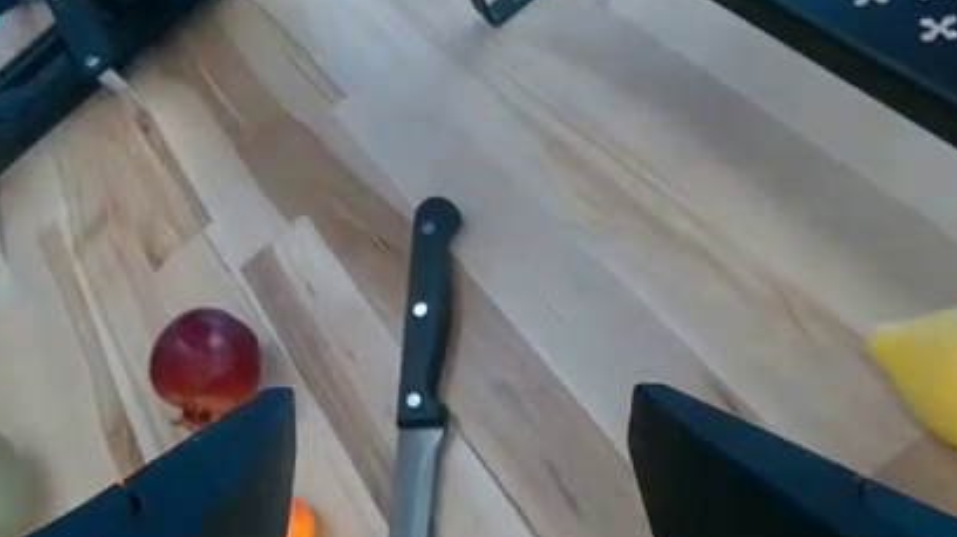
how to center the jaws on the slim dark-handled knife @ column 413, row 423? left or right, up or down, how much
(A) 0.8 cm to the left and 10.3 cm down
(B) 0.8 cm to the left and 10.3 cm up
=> (A)
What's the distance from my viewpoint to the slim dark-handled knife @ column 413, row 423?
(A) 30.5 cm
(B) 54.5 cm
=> (A)
